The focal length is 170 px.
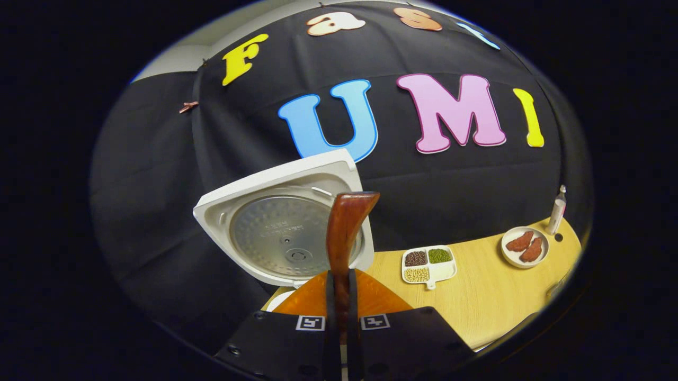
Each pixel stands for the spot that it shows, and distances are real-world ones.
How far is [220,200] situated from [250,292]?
91.7 centimetres

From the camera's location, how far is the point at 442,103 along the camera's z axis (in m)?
0.384

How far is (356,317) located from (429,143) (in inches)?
21.20

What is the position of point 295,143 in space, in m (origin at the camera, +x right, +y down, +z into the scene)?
(-0.150, -0.195, 0.529)

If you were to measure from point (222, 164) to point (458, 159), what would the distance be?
854 millimetres

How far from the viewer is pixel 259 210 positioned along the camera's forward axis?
0.619ft

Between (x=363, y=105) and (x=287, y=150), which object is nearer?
(x=363, y=105)

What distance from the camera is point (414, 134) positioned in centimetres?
45.5

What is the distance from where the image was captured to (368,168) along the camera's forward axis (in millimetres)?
534

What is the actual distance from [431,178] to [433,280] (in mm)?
356

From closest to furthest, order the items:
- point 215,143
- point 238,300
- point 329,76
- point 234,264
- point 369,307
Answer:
point 369,307
point 329,76
point 215,143
point 234,264
point 238,300

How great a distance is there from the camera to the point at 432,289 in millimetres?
316

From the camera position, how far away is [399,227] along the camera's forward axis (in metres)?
0.593

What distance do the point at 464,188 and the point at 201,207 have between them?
2.259ft

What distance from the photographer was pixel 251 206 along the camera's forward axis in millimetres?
184

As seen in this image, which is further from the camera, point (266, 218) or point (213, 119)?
point (213, 119)

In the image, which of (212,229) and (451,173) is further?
(451,173)

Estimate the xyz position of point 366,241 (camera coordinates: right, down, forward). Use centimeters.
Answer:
(3.6, 7.1, 21.9)

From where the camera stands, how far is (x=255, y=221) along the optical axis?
0.197m

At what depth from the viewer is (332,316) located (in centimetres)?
6.8

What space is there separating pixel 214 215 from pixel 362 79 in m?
0.559

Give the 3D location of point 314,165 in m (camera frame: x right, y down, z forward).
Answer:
(-0.026, -0.033, 0.168)

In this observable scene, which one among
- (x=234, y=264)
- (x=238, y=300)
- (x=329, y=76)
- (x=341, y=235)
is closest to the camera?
(x=341, y=235)
